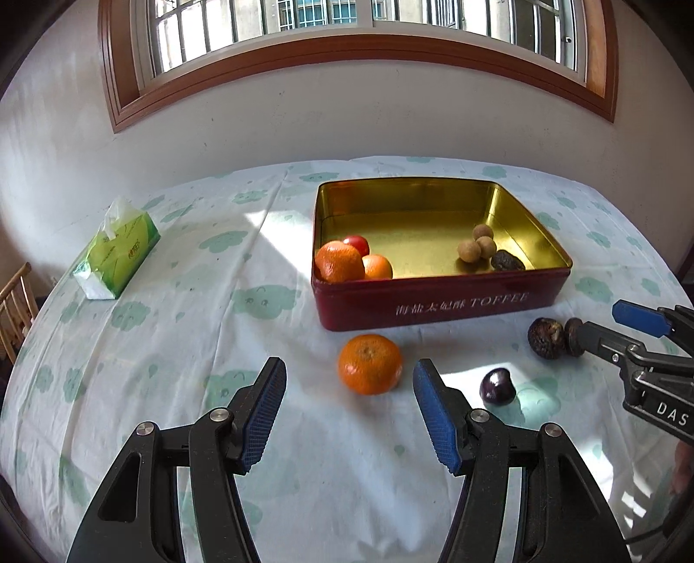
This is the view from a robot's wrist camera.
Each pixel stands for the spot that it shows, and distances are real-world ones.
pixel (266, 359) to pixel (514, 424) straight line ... 7.5 inches
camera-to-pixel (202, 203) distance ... 16.1 inches
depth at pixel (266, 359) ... 7.7 inches
